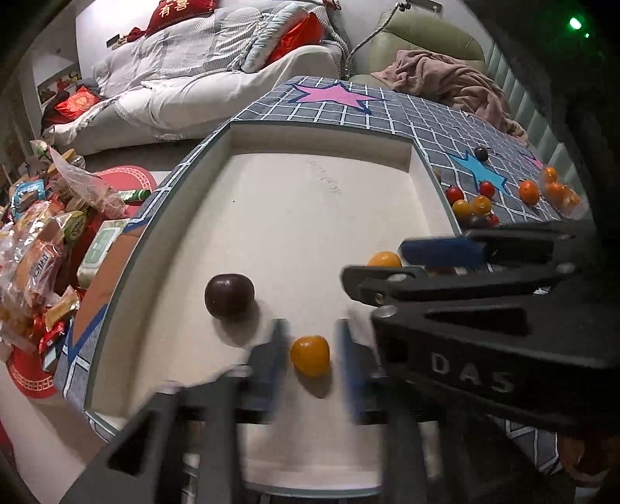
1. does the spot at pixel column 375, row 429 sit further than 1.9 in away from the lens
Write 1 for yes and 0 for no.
1
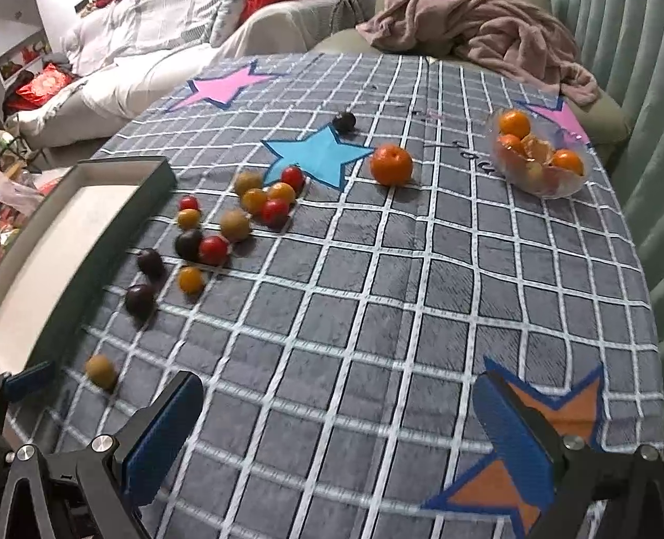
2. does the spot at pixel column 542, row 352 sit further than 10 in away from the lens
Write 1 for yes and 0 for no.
0
